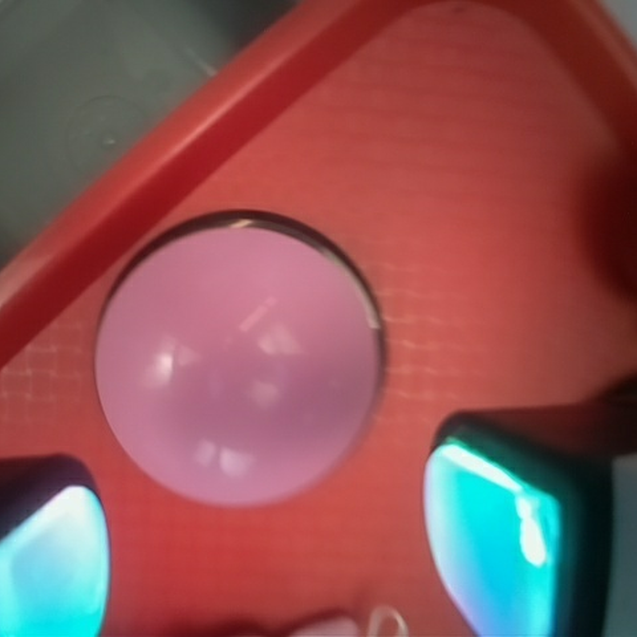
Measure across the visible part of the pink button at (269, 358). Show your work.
Actual size ≈ 6.9 cm
Edges: (96, 358), (382, 358)
Size in the image = 382 - 96 = 286 px
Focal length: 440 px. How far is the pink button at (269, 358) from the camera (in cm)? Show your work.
Depth = focal length · actual size / size in the image = 440 · 6.9 / 286 = 10.6 cm
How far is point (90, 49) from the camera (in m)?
0.179
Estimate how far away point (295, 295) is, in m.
0.103
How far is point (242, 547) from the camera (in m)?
0.141
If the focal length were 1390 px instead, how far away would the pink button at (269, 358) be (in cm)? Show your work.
Depth = focal length · actual size / size in the image = 1390 · 6.9 / 286 = 33.5 cm
